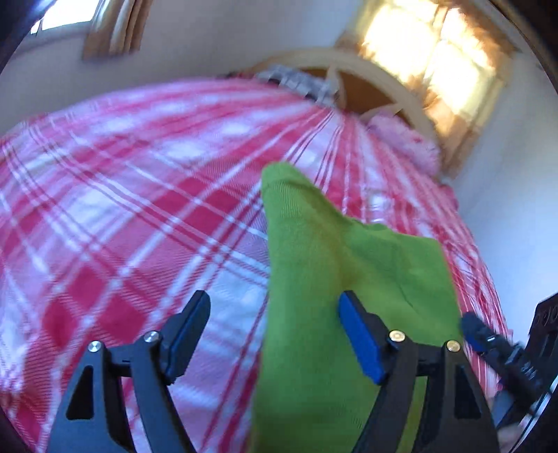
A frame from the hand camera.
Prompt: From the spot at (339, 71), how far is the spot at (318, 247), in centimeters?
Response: 175.0 cm or so.

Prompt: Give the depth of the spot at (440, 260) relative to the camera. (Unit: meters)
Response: Approximately 0.187 m.

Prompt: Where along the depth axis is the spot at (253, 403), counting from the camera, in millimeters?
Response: Roughly 96 mm.

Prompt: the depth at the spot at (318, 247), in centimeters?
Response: It's 15.5 cm away.

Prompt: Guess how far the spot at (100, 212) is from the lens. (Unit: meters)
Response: Approximately 0.151 m.

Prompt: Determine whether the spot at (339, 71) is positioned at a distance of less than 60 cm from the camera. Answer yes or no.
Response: No.

